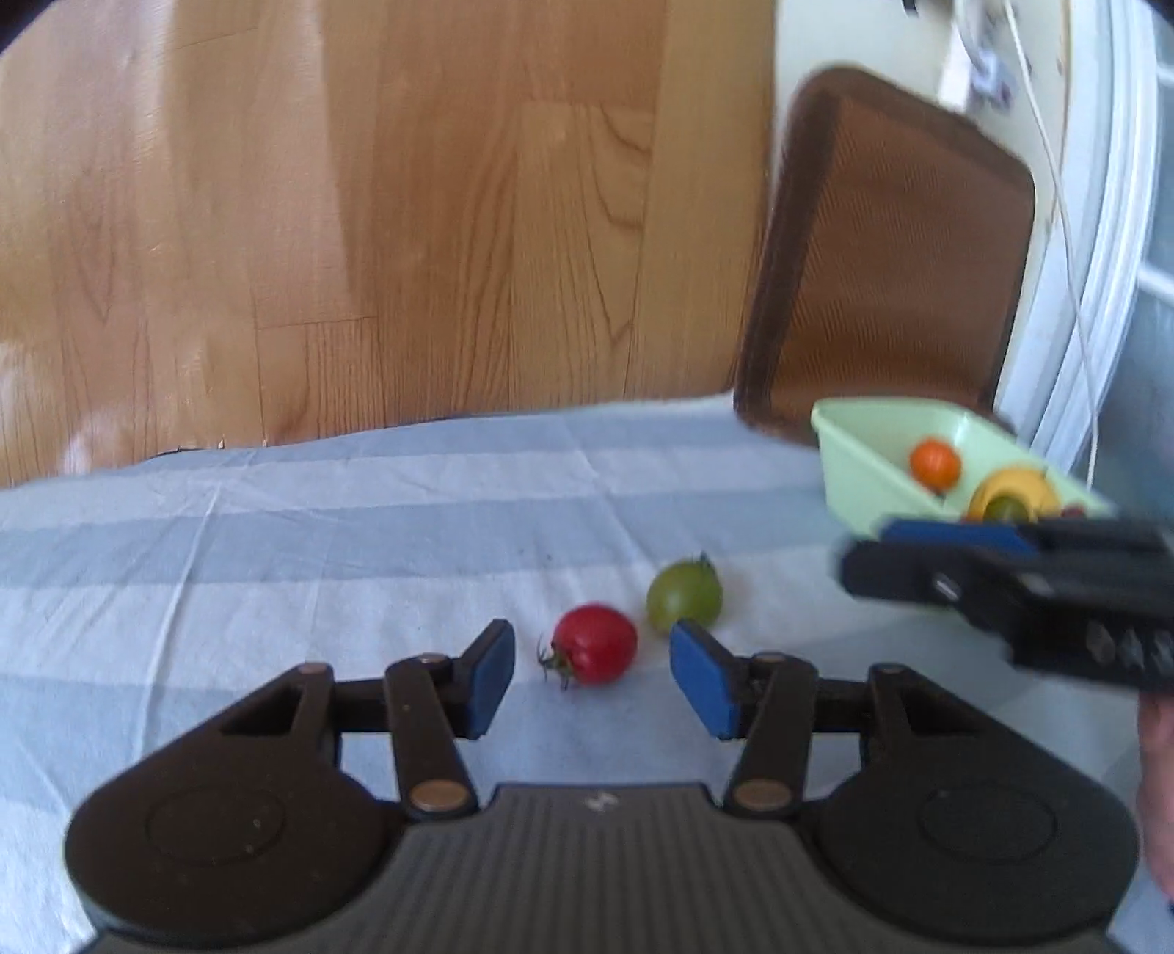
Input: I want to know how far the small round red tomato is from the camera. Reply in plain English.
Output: The small round red tomato sits about 17.5 centimeters away.
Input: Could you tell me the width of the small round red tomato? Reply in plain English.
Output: I'd estimate 2.6 centimeters.
